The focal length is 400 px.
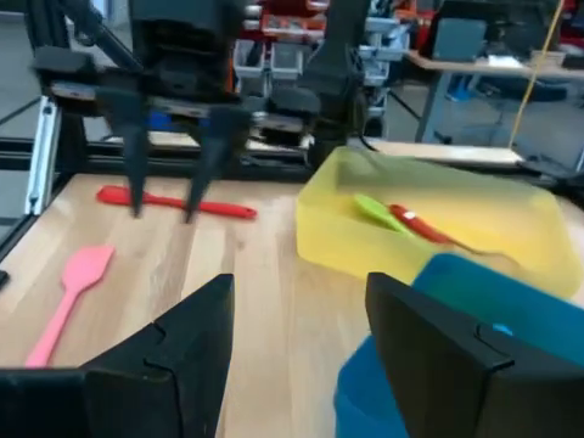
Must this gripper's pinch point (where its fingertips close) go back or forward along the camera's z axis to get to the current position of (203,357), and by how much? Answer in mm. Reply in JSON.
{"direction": "back", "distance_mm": 38}

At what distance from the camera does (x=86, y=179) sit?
0.53m

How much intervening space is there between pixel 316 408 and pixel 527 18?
2.93 m

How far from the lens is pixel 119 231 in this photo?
43.3 cm

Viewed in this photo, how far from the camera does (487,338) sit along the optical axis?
70 mm

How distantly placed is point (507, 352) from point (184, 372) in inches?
2.04

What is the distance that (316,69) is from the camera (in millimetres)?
502

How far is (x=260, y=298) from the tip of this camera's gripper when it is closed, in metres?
0.27

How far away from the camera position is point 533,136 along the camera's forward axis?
10.535 ft

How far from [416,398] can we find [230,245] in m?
0.37

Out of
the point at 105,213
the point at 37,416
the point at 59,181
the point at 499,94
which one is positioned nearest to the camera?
the point at 37,416

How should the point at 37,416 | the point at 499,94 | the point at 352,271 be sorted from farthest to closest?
the point at 499,94 → the point at 352,271 → the point at 37,416

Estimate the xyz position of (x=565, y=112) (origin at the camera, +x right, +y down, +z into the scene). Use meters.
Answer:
(2.419, -0.948, 3.677)

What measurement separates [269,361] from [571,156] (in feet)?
11.02

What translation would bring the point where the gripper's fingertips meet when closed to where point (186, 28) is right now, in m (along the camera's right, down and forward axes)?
(-0.060, -0.124, 0.103)

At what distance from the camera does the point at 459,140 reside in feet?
10.12

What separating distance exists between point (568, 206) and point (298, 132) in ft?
1.69

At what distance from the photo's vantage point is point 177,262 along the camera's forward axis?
1.313ft

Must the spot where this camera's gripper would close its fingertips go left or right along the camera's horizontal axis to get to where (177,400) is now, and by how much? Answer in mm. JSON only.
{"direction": "left", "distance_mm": 19}

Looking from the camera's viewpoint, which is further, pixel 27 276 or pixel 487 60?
pixel 487 60

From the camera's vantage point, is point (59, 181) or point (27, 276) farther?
point (59, 181)

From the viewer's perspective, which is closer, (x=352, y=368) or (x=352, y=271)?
(x=352, y=368)

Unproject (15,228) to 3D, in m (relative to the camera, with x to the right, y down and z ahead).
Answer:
(-0.311, 0.010, 0.416)

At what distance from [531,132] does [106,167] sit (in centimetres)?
357.0

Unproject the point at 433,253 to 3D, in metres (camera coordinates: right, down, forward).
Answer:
(0.125, 0.031, 0.361)

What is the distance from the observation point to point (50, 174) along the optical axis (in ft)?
1.53

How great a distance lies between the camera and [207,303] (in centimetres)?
8.3
